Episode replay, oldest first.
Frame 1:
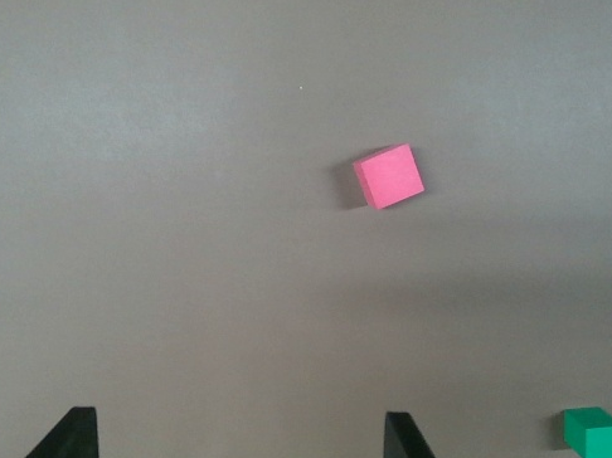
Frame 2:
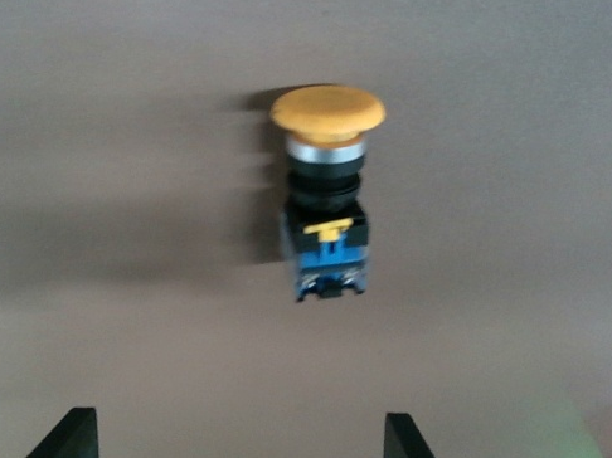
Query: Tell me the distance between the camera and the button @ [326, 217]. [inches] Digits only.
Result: 7.1
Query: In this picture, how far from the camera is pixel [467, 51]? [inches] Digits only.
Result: 7.6
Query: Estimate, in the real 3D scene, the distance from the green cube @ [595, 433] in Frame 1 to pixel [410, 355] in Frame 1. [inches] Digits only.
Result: 10.1
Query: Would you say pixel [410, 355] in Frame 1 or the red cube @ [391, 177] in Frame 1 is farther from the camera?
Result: pixel [410, 355] in Frame 1
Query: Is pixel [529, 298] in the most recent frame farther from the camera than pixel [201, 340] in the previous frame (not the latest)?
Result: nope
